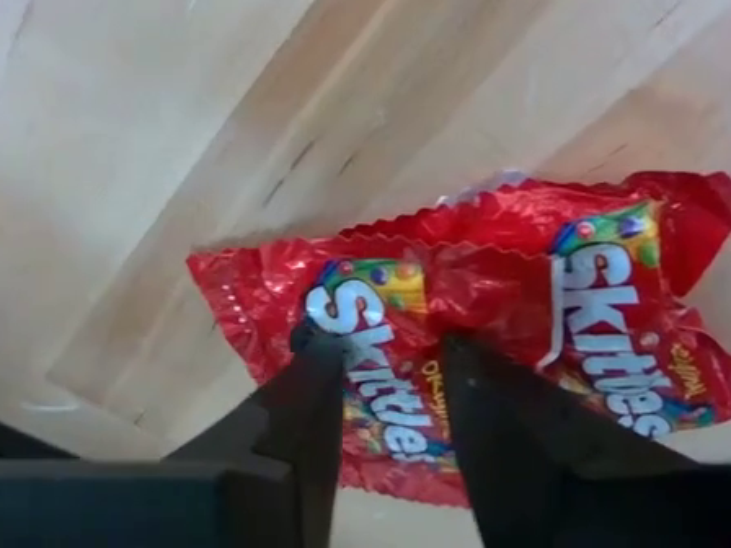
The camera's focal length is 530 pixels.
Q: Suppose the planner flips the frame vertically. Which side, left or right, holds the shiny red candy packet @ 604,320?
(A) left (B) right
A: B
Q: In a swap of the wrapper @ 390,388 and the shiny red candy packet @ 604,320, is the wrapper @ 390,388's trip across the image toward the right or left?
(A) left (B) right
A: B
